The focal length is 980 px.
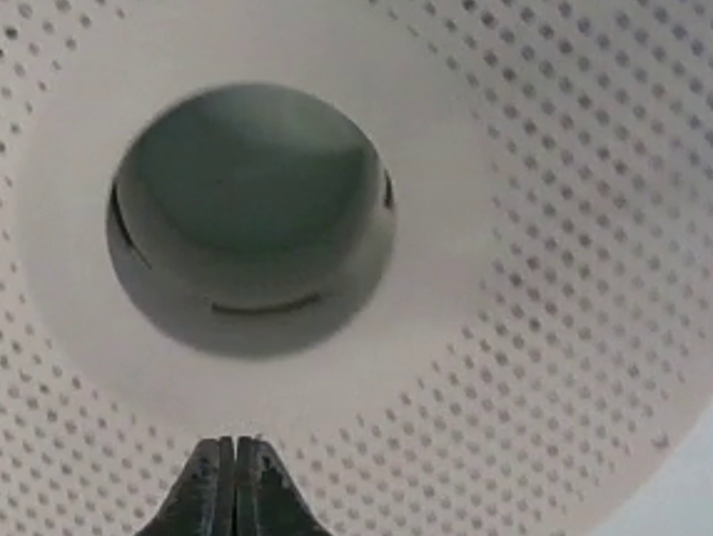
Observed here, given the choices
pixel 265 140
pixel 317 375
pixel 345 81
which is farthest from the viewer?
pixel 265 140

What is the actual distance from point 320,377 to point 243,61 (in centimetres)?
6.4

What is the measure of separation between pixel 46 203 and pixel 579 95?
3.83 inches

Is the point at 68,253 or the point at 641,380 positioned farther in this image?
the point at 641,380

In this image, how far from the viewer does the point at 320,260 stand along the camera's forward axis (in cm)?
22.5

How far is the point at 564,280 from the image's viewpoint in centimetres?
19.1

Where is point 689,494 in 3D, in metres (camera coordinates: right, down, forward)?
(0.097, 0.067, 0.295)

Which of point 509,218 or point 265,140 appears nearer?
point 509,218

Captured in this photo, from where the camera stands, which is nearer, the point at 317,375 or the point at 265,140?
the point at 317,375

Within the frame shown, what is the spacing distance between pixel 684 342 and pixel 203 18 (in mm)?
111

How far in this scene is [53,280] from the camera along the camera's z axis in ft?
0.594

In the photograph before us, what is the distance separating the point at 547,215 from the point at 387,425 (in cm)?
5.2

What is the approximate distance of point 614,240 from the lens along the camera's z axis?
18.9 cm

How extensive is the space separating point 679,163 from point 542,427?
58 millimetres

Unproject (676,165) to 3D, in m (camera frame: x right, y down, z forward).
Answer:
(0.057, -0.018, 0.185)

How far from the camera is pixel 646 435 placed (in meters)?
0.205

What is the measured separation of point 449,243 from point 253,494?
0.284 ft

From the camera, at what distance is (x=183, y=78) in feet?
0.559

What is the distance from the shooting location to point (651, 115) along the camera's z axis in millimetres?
181

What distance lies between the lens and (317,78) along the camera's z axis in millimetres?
173

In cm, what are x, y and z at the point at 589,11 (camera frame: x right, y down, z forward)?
(3.9, -4.3, 17.4)

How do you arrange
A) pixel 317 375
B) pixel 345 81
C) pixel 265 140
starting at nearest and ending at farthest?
pixel 345 81, pixel 317 375, pixel 265 140

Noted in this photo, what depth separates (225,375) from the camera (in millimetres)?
192
